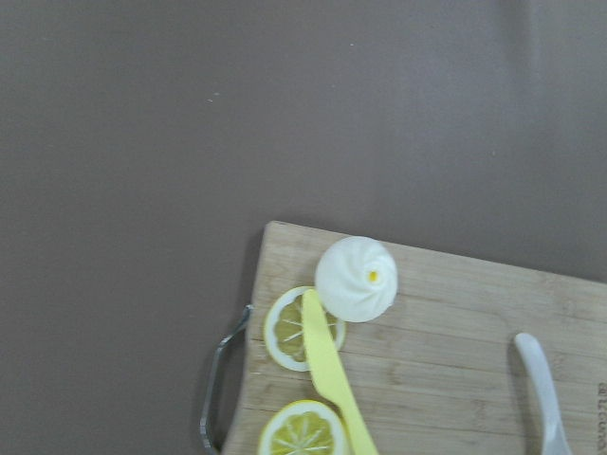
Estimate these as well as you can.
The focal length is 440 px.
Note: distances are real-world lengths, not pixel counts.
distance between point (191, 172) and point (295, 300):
11.9 cm.
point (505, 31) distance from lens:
42.2 cm.
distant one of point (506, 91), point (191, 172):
Point (506, 91).
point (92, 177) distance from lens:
30.3 cm.
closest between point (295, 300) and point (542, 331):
Point (295, 300).
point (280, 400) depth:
29.6 cm.
